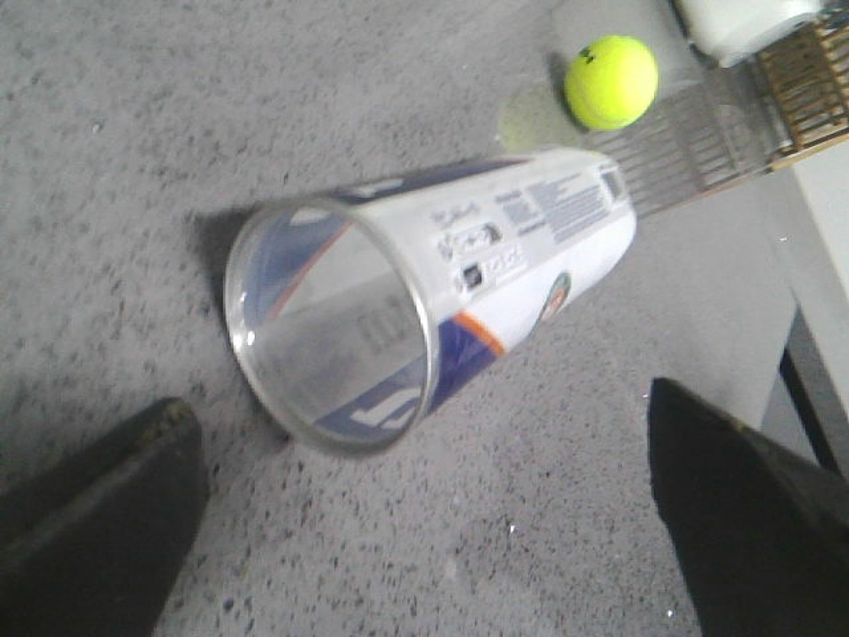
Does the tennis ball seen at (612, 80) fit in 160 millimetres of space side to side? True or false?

True.

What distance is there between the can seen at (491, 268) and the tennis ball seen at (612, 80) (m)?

0.325 metres.

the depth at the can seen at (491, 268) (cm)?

19.4 centimetres.

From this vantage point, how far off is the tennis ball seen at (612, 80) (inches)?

18.3 inches.

